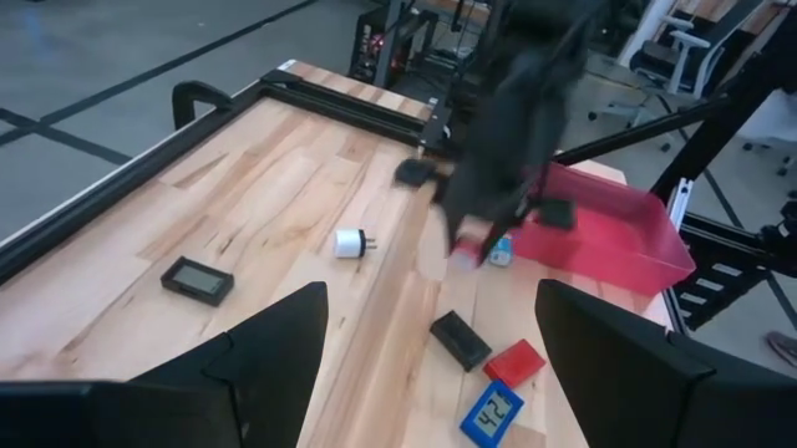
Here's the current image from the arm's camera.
Query: If the gripper pushed the small red charger block near [516, 365] sideways away from itself, which way would the small red charger block near [516, 365] slide, left or right, from the camera's view?
Result: right
Query: With the picture turned half a revolution, where would the gripper lie relative to the blue clock, left or right?
Result: right
